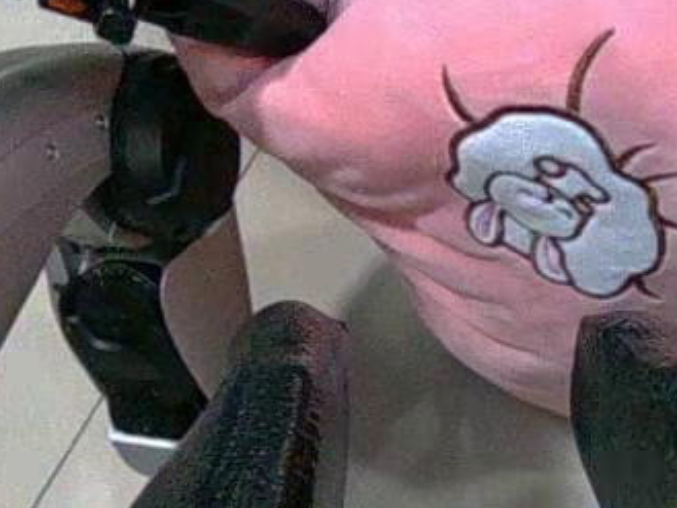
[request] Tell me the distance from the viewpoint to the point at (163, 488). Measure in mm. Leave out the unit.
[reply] 68
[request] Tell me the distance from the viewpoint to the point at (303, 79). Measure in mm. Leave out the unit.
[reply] 305
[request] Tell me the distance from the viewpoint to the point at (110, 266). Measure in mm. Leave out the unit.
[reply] 404
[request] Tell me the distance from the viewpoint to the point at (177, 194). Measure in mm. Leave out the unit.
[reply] 371
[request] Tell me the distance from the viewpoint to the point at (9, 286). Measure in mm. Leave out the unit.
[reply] 307
